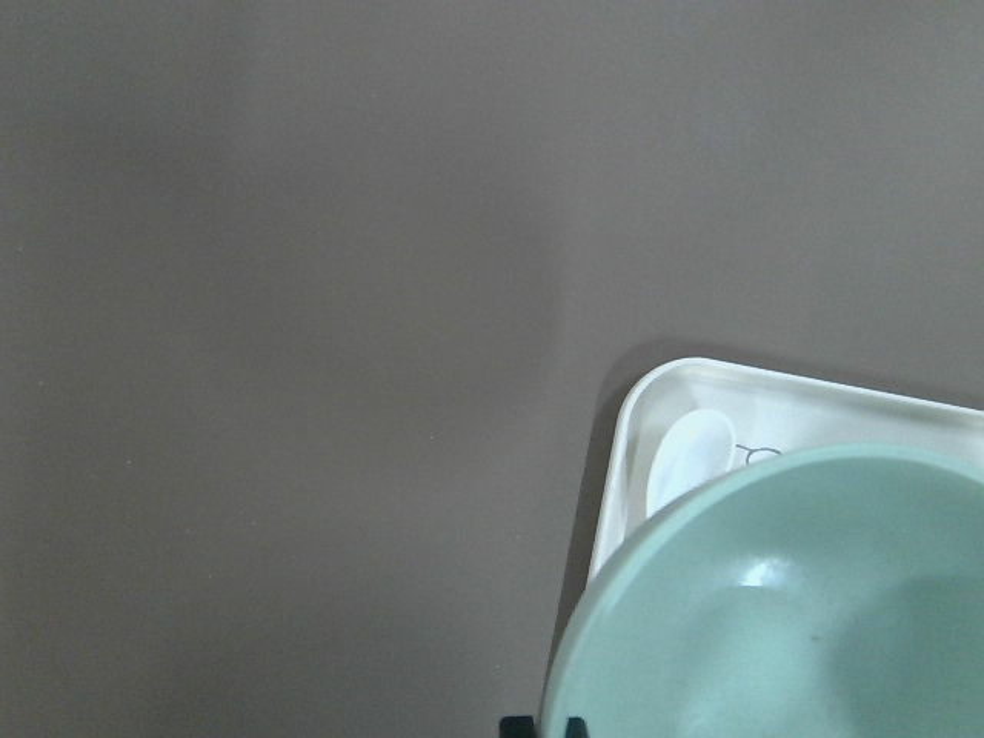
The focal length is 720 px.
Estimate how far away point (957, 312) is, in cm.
35.3
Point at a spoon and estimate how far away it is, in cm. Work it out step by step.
Position in the image: (695, 452)
Endpoints: (649, 475), (732, 427)
Apparent span = √((732 − 649)² + (475 − 427)²) = 96 px
Physical span ≈ 4.1 cm
Distance from the camera = focal length × physical span / apparent span = 720 × 4.1 / 96 = 30.7 cm
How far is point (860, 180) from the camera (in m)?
0.338
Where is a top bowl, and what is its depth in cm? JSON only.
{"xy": [801, 600], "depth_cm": 19.5}
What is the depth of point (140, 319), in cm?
28.3
